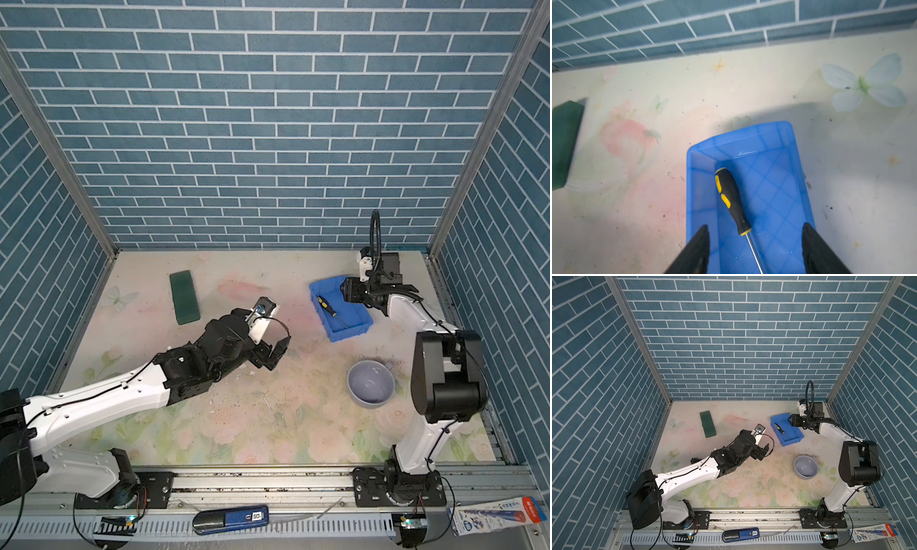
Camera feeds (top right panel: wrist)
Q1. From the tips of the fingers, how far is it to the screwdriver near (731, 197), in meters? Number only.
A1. 0.108

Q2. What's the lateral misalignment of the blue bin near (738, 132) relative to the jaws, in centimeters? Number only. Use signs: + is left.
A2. 1.4

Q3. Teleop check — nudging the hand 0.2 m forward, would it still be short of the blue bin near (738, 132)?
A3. no

